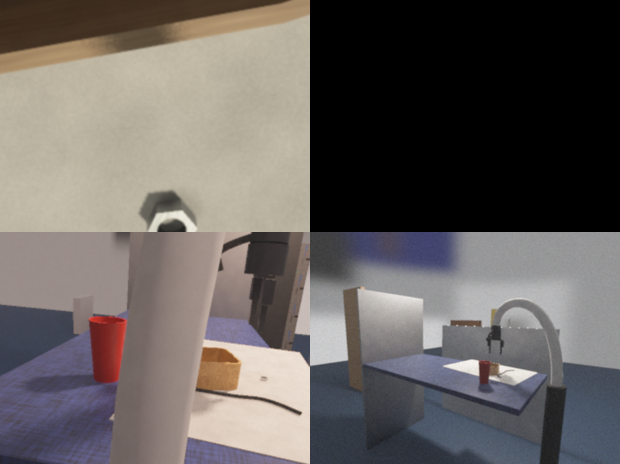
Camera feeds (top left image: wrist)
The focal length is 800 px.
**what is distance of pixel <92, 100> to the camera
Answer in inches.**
around 9 inches

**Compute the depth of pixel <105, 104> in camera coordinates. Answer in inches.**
around 9 inches

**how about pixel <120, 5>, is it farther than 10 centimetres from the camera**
yep

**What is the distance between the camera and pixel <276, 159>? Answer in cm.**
around 23 centimetres

